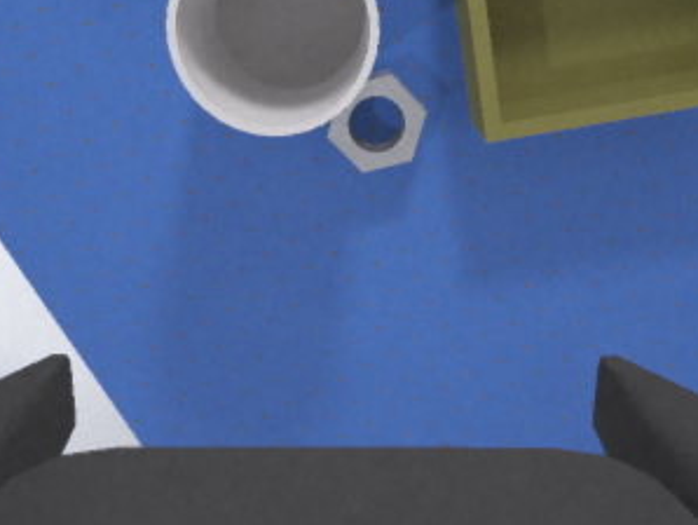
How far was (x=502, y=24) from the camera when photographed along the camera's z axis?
1.333ft

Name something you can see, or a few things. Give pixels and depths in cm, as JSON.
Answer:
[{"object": "mug", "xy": [279, 15], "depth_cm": 40.4}, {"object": "nut", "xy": [392, 146], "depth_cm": 40.9}]

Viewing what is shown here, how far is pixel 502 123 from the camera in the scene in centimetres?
37.4

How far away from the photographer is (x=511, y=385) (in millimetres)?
464

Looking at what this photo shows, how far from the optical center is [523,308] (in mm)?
451

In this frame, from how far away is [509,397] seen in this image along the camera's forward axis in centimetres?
46.6
